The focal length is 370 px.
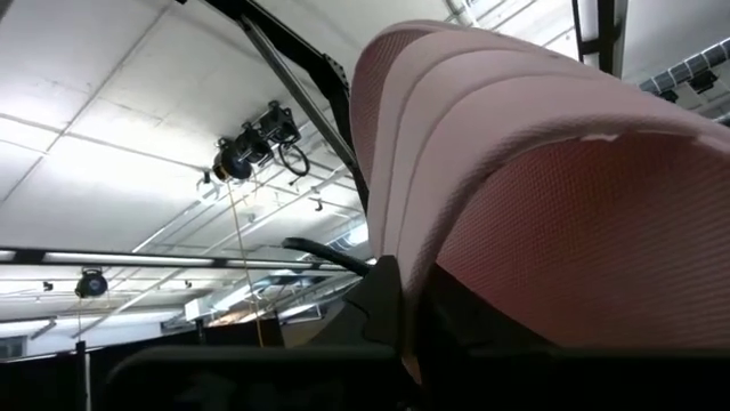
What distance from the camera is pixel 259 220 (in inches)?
158.41

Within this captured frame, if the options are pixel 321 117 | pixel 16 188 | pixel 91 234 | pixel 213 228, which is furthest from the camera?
pixel 213 228

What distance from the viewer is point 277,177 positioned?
3472mm

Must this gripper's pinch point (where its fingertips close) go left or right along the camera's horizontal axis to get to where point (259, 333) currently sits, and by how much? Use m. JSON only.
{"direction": "left", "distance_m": 0.672}

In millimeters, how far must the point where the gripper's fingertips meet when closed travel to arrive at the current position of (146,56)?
2471

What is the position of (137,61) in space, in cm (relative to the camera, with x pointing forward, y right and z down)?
(206.1, -128.5, -82.3)

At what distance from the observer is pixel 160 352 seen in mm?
35

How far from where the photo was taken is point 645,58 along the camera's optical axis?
3.348 m

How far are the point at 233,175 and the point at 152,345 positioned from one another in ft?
4.500

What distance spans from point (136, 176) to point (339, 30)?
1.897m

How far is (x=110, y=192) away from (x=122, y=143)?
1.953 feet

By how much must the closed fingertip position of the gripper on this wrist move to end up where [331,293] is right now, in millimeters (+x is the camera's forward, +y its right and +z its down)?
(5200, -515, 1210)

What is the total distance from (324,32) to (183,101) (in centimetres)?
102.3

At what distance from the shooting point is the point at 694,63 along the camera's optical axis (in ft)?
10.945

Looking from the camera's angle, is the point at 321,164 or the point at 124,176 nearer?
the point at 124,176

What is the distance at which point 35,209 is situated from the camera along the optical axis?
9.080ft

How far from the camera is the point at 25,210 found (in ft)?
8.972

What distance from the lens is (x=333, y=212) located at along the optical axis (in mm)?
4485

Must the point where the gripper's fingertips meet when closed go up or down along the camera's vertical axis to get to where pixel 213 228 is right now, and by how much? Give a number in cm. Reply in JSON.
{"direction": "down", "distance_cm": 19.8}

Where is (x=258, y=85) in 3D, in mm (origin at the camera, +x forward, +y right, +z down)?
(2514, -736, -835)

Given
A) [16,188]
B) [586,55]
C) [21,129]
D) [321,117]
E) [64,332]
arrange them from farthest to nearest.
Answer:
[64,332] > [16,188] > [21,129] > [586,55] > [321,117]

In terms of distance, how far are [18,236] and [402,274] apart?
402.8cm

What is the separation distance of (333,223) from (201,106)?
2.499 m

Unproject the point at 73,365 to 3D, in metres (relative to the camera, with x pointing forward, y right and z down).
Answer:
(1.690, -1.348, 0.726)

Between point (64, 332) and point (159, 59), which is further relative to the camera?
point (64, 332)

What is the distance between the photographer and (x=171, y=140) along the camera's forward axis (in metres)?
2.669

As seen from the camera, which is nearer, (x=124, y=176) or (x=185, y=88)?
(x=185, y=88)
